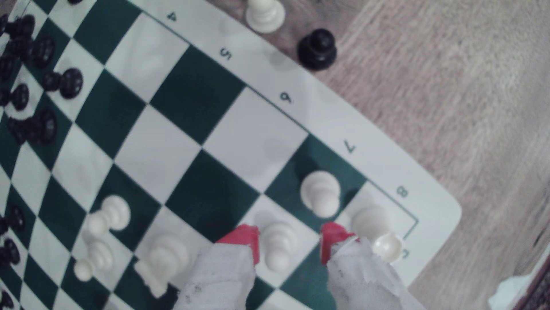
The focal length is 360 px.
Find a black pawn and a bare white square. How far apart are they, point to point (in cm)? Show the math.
Black pawn: at (317, 48), depth ≈ 13.7 cm
Bare white square: at (259, 134), depth ≈ 16.7 cm
Gap in the image plane ≈ 4.1 cm
Depth gap = 16.7 − 13.7 = 3.0 cm
Distance = √(gap in the image plane² + depth gap²) = √(4.1² + 3.0²) = 5.1 cm
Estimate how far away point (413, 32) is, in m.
0.161
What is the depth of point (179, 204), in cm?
17.1
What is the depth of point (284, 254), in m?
0.149
